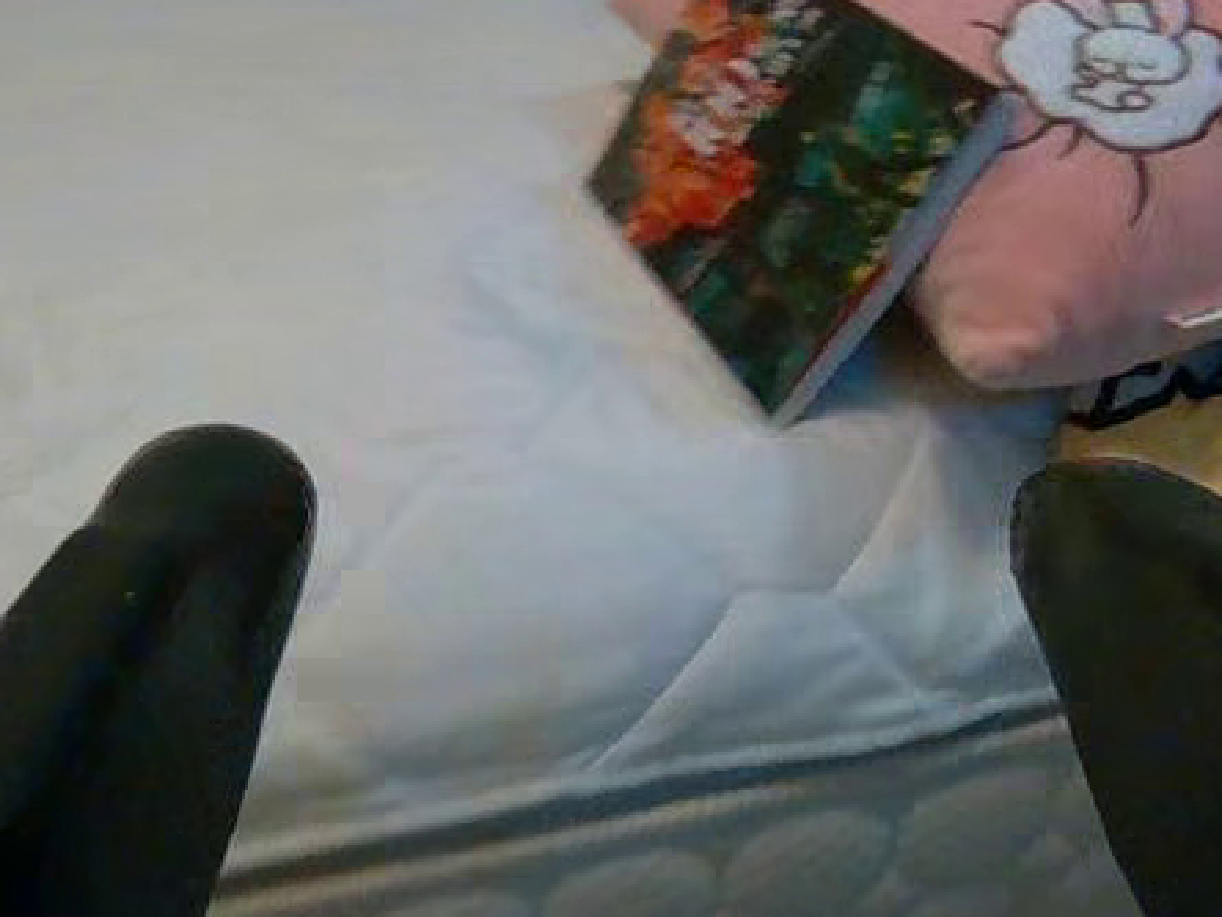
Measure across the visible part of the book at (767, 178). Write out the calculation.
True size: about 13.6 cm
Opposite edges: (679, 298), (885, 22)
Apparent size = sqrt((885 - 679)^2 + (298 - 22)^2) = 344 px
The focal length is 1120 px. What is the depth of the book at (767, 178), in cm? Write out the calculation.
Distance from the camera = focal length * true size / apparent size = 1120 * 13.6 / 344 = 44.3 cm
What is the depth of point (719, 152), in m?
0.482
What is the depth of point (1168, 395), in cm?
41.8
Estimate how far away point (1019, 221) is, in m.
0.366
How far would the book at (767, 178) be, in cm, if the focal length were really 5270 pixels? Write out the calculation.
Distance from the camera = focal length * true size / apparent size = 5270 * 13.6 / 344 = 208.3 cm
